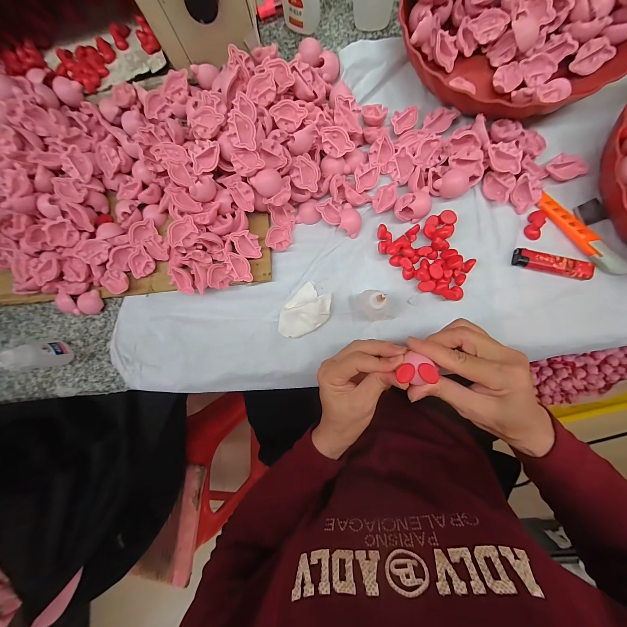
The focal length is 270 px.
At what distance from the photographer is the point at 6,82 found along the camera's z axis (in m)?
0.302

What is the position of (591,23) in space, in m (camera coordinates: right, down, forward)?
(0.278, -0.289, 0.268)

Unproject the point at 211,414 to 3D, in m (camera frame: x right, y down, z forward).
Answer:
(-0.259, 0.256, 0.679)

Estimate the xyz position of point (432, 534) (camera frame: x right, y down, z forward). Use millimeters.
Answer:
(94, 174, 211)

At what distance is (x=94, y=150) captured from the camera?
12.95 inches

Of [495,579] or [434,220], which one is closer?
[495,579]

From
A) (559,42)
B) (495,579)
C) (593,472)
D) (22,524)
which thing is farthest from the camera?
(22,524)

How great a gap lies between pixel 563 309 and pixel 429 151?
0.731ft

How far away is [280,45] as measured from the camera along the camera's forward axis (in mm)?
345

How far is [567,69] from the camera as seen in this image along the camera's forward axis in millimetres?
290

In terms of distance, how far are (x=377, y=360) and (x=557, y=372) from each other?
952 mm

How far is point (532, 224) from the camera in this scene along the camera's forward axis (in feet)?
0.949

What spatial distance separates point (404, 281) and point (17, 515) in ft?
1.844

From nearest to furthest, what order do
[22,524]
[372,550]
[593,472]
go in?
[372,550] → [593,472] → [22,524]

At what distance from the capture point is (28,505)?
0.351 meters

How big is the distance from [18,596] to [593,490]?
2.077 feet

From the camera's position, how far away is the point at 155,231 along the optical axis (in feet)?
1.072

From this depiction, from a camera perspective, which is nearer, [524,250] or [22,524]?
[524,250]

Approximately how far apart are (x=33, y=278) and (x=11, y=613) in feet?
1.308

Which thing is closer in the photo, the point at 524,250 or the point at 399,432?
the point at 524,250

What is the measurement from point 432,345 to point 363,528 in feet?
0.543

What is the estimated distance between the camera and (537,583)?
0.568ft

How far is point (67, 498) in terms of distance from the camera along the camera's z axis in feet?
1.233
